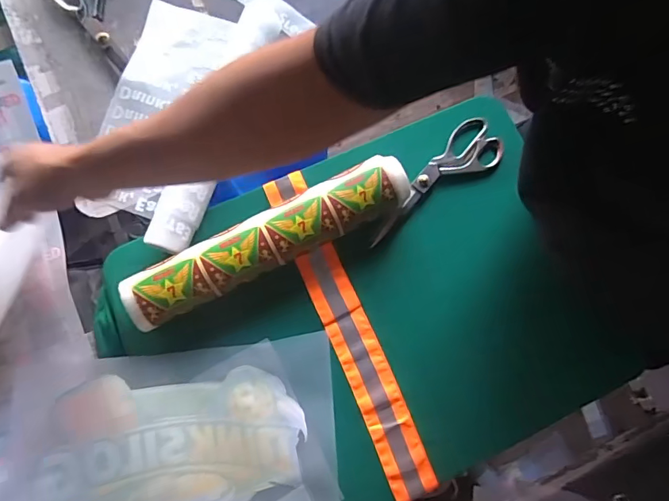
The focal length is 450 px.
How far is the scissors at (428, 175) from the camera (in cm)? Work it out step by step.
Edges: (372, 238), (503, 152)
Actual span parallel to the image plane ≈ 20.1 cm
Apparent span = √((503 - 372)² + (238 - 152)²) = 157 px
Distance = focal length × actual span / apparent span = 450 × 20.1 / 157 = 57.6 cm
